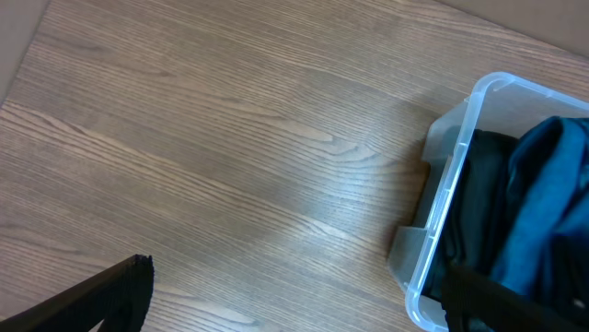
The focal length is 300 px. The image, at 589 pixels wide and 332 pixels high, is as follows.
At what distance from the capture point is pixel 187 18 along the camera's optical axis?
1.475ft

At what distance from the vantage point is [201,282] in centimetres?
42.5

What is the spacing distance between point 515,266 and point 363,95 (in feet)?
0.925

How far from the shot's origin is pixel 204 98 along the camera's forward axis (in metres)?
0.442

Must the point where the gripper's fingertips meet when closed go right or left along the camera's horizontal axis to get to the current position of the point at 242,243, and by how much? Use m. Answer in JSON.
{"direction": "left", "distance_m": 0.077}

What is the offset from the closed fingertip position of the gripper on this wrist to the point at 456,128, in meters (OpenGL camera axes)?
(0.177, 0.076, -0.234)

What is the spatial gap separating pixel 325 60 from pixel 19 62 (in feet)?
1.494

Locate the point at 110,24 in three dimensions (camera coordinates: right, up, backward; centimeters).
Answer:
(-28.1, 21.6, -44.7)

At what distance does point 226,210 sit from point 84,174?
21.6 centimetres

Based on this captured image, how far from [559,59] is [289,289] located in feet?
1.750

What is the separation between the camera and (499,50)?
453mm

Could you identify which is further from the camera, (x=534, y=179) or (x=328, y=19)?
(x=328, y=19)

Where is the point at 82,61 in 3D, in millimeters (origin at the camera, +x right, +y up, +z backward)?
(-321, 158, -443)

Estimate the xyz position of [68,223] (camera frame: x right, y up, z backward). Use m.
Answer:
(-0.330, -0.081, -0.427)

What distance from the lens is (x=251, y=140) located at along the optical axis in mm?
439

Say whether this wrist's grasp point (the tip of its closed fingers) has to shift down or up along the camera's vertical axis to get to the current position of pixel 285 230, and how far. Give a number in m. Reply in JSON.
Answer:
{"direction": "down", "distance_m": 0.056}

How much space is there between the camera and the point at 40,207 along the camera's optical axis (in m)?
0.428

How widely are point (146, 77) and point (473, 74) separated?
1.612 feet

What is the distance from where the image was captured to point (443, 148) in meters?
0.363

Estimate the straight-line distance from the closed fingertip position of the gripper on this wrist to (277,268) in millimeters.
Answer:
351

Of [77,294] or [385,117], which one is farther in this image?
[385,117]

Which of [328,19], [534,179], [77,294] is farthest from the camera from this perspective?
[328,19]

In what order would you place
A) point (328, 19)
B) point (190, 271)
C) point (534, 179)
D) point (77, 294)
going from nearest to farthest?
point (77, 294) → point (534, 179) → point (190, 271) → point (328, 19)

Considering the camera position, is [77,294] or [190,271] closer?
[77,294]

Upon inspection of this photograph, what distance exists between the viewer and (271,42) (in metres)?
0.449

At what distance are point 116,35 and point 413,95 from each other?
45.6 centimetres

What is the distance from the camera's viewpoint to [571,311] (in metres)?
0.257
